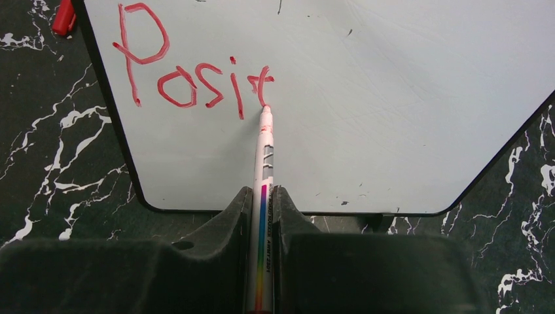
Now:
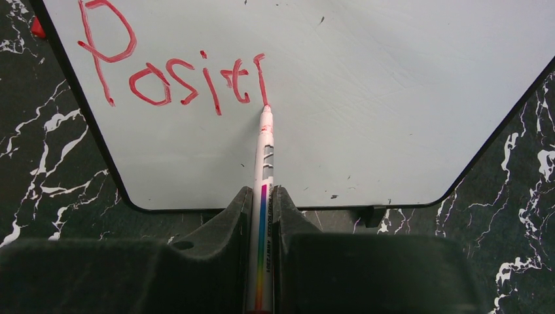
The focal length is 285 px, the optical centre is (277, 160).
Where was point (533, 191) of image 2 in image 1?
[535, 204]
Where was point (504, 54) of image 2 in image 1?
[520, 72]
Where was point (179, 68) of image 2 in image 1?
[207, 72]
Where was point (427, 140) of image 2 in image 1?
[440, 151]
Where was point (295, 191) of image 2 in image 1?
[306, 197]
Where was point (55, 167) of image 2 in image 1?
[69, 164]
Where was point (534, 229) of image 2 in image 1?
[536, 242]
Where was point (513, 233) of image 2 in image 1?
[515, 245]
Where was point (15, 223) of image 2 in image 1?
[27, 218]
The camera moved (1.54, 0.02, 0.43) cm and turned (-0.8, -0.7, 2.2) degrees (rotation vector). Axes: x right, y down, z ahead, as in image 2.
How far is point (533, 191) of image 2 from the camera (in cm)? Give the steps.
Same point in image 1: (535, 204)
Lens distortion: small
Corrected for the turn = (535, 204) rotated by (0.8, 0.7, -2.2) degrees = (542, 190)
Disparity in x = 542 - 533 = 9 px, too small to triangulate
Estimated depth ≈ 33.9 cm
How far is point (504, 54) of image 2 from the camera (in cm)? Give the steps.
Same point in image 1: (520, 72)
Lens distortion: small
Corrected for the turn = (520, 72) rotated by (0.8, 0.7, -2.2) degrees = (524, 57)
Disparity in x = 524 - 504 = 20 px
Pixels from centre = 524 - 277 = 247 px
Depth = (focal length × move right - pixels from centre × move ahead) / disparity = (285 × 1.54 - 247 × 0.43) / 20 = (438.9 - 106.21) / 20 = 332.69 / 20 = 16.6 cm
